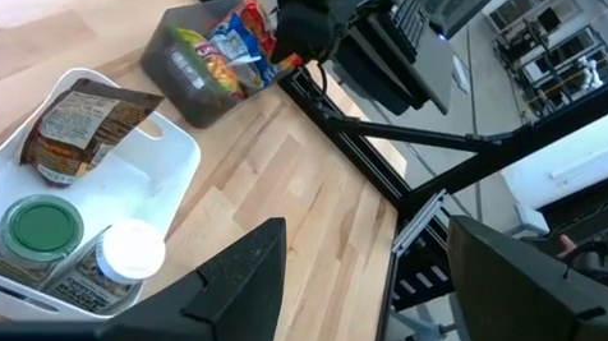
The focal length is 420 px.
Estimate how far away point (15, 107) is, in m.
0.387
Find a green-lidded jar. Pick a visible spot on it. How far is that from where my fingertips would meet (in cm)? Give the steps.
Where the fingertips would meet: at (370, 233), depth ≈ 11.0 cm
Green-lidded jar: at (35, 239), depth ≈ 24.8 cm
Ahead = object depth - fingertip depth = 24.8 - 11.0 = 13.8 cm
Right of the fingertips ≈ -19.0 cm
Down from the fingertips ≈ 2.8 cm
Straight-line distance = √(ahead² + right² + down²) = √(13.8² + (-19.0)² + 2.8²) = 23.6 cm
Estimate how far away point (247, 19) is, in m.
0.547
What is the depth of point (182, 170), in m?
0.415
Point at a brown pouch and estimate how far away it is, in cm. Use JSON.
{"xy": [96, 111], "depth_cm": 35.2}
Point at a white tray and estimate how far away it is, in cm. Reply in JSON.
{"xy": [137, 184], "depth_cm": 43.6}
